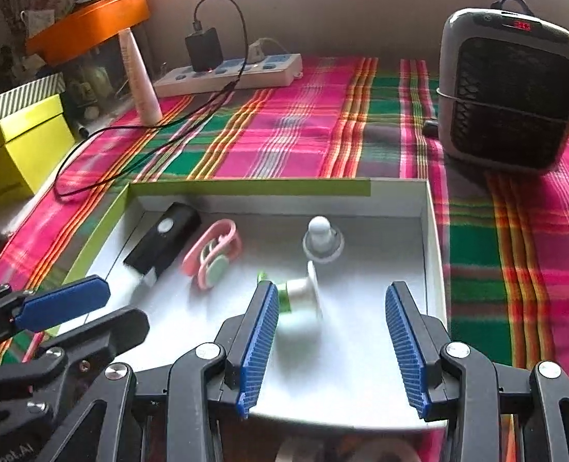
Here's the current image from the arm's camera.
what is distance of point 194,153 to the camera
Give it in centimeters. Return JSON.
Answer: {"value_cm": 32}
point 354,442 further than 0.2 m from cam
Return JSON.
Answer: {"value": false}
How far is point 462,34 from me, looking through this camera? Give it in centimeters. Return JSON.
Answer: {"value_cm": 16}
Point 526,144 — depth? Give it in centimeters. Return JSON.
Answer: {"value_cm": 18}
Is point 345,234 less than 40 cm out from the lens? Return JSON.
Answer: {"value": true}
